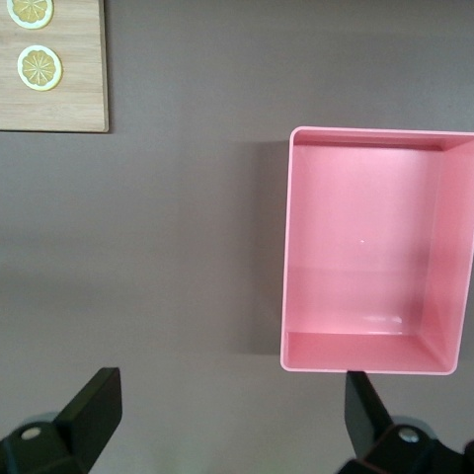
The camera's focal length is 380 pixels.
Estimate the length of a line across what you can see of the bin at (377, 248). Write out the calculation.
Actual size ≈ 25.6 cm
Edges: (285, 248), (473, 255)
Apparent size = √((473 - 285)² + (255 - 248)²) = 188 px
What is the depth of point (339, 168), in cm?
56.1
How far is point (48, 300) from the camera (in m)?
0.605
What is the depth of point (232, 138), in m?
0.554
